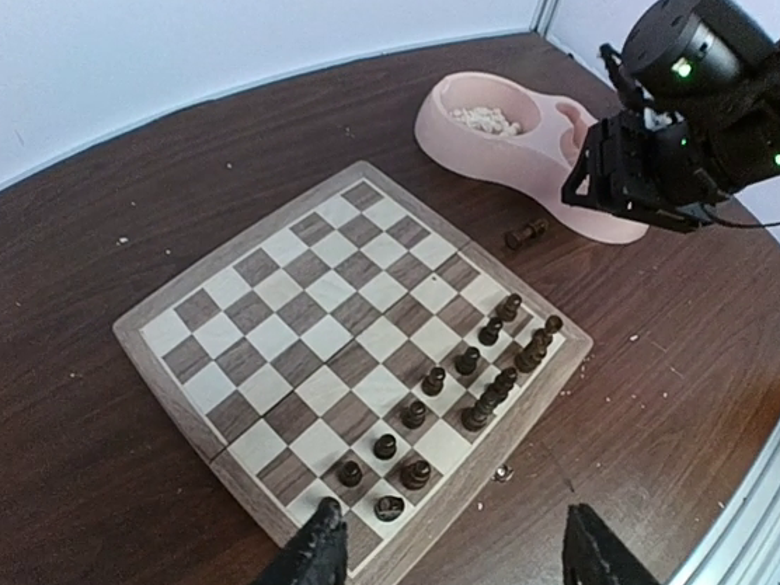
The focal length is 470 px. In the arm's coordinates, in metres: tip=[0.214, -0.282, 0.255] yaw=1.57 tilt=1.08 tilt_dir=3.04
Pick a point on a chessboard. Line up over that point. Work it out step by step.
Chessboard: pixel (288, 352)
Going straight down, the gripper lands at: (388, 567)
Error right in the image ≈ -0.086 m
Error up in the image ≈ 0.145 m
Image right, in the arm's axes = (cos(yaw), sin(yaw)) = (cos(1.57), sin(1.57)) = (0.001, 1.000)
Image up, in the arm's axes = (-sin(yaw), cos(yaw)) = (-1.000, 0.001)
Move = error right × image right + error up × image up = -0.086 × (0.001, 1.000) + 0.145 × (-1.000, 0.001) = (-0.145, -0.086) m
Target = tip + move = (0.214, -0.282) + (-0.145, -0.086) = (0.069, -0.368) m
Distance to move = √((-0.145)² + (-0.086)²) = 0.169 m
Lined up before moving (within 0.02 m)? 0.169 ≥ 0.02, so no
